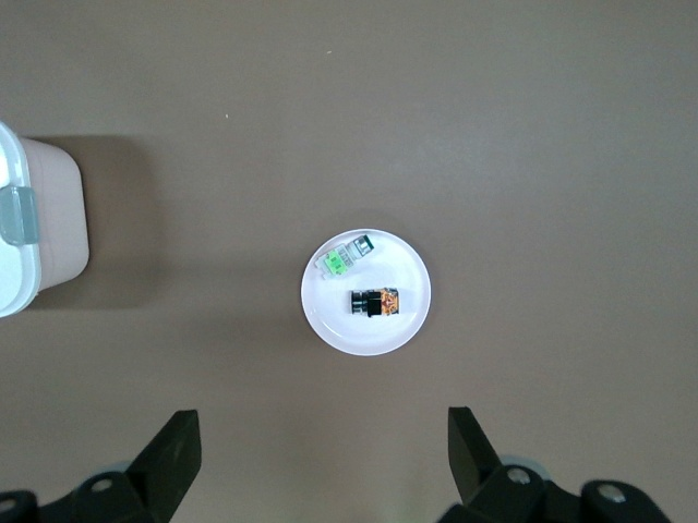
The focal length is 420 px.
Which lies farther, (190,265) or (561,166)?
(190,265)

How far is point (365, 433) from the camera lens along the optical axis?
2.142ft

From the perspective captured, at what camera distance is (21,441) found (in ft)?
2.257

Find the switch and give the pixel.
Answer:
[376, 303]

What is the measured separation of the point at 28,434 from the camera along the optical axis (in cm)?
68.5

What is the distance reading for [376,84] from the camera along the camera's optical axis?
58.0 cm

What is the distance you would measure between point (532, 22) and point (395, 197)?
29.4 cm

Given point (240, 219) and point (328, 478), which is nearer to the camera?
point (240, 219)

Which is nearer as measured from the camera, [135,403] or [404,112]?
[404,112]

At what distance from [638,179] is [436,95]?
0.991 feet

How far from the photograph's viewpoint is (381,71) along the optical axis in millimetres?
577

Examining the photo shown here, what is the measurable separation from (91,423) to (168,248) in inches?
12.63

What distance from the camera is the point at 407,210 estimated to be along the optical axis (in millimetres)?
602

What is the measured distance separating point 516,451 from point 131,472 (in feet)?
2.156

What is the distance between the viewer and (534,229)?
0.595 m

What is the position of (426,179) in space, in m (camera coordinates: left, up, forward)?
(-0.106, 0.118, 0.594)

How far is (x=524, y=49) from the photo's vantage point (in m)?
0.563

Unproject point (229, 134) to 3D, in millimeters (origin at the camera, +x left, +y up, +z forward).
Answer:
(174, 184, 600)
